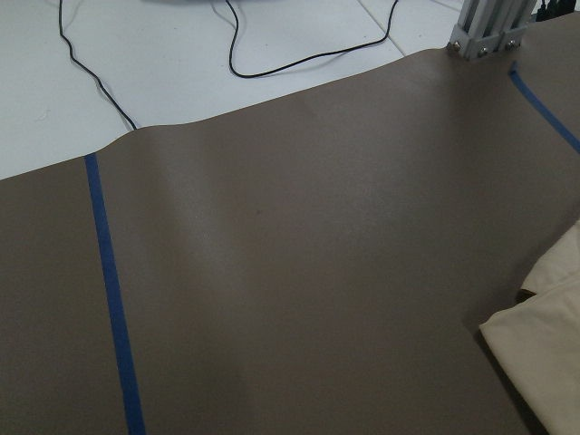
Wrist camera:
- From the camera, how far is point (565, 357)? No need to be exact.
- ~11in
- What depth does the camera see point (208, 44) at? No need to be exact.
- ~24in
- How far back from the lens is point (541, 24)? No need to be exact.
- ~18in
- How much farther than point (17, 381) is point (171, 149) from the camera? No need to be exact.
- ~4in
